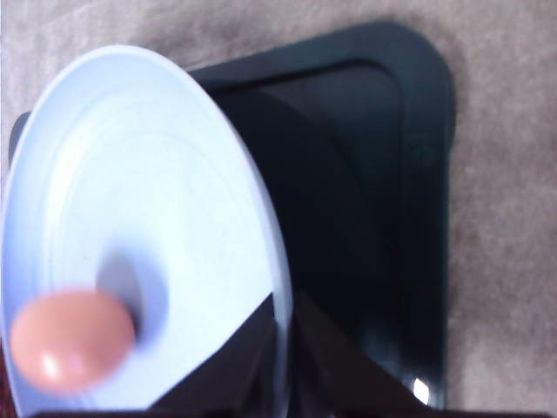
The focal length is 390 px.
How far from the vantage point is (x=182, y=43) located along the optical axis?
164 millimetres

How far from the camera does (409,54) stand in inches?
4.17

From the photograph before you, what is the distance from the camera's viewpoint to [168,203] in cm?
16.2

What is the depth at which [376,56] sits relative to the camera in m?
0.111

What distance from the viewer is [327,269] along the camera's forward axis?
127 millimetres

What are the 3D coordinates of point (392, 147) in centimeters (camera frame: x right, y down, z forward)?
(3.1, -1.7, 11.3)

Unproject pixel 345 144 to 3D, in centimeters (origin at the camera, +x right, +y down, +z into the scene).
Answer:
(1.8, -2.0, 12.2)

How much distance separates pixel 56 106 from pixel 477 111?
17.1cm

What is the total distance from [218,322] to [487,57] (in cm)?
12.0

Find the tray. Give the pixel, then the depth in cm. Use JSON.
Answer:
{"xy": [383, 174], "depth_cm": 11.5}

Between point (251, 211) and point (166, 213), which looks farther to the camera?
point (166, 213)

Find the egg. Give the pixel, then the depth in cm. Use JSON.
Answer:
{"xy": [70, 338], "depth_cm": 15.4}

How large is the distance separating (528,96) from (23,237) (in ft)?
0.766

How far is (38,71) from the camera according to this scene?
0.235 m

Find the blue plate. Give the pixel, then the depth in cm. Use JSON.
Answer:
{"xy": [157, 157], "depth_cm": 16.3}

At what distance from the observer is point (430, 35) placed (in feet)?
0.363

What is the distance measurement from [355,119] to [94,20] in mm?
159

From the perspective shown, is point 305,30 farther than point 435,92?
Yes

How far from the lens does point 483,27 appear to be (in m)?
0.103
